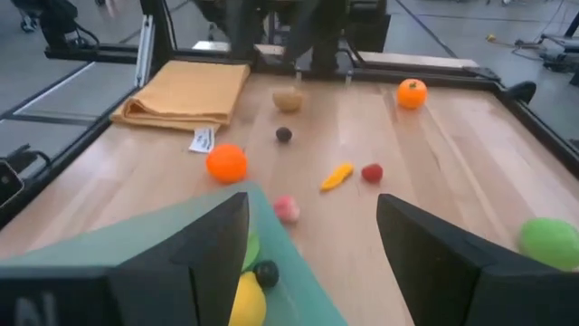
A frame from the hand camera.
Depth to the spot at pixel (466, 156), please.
17.4 inches.
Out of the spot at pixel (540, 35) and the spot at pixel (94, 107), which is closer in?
The spot at pixel (94, 107).
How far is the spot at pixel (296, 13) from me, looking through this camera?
10.9 inches.
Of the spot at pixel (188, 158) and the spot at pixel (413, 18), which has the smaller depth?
The spot at pixel (188, 158).
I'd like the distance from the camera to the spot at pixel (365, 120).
20.1 inches.
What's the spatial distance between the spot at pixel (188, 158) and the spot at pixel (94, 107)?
82.4 inches.
